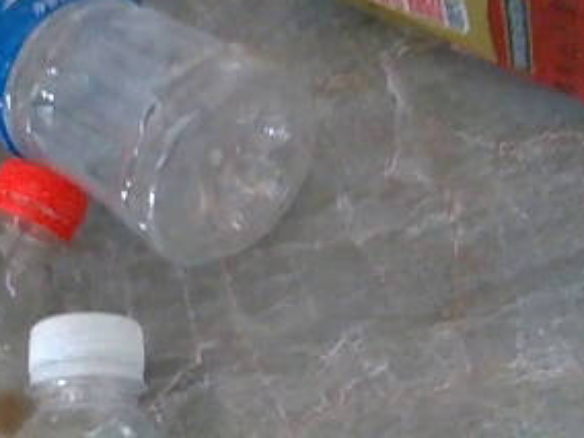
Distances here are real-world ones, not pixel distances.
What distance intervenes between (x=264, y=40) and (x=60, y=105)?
0.089 metres

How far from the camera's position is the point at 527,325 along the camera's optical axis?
0.729ft

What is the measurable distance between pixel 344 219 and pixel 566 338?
0.074m

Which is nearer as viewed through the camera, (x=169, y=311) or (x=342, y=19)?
(x=169, y=311)

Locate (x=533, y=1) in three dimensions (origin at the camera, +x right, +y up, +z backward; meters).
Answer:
(0.060, 0.054, -0.203)

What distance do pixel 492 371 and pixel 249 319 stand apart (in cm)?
7.4

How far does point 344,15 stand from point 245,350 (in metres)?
0.120

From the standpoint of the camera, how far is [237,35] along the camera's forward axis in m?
0.292

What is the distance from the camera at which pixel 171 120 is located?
0.206m

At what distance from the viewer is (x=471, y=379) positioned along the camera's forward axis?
22.1cm

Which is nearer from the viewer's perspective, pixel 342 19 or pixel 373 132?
pixel 373 132

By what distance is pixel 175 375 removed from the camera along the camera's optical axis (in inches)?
9.75

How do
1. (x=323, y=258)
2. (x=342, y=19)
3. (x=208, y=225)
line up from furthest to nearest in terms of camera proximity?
(x=342, y=19)
(x=323, y=258)
(x=208, y=225)

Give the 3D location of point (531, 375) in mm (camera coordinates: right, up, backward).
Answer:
(64, -42, -217)

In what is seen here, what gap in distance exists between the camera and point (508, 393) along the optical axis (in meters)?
0.217

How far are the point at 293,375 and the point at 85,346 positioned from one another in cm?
6.2

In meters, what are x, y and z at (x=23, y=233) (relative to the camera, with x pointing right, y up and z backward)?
(-0.082, -0.004, -0.241)

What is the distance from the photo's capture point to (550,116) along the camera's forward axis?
0.802 feet

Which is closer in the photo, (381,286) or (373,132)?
(381,286)

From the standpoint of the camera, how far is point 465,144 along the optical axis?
24.9 centimetres

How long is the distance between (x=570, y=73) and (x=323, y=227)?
3.30 inches

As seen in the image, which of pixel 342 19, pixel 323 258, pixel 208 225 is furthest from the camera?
pixel 342 19

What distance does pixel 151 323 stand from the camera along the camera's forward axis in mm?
257
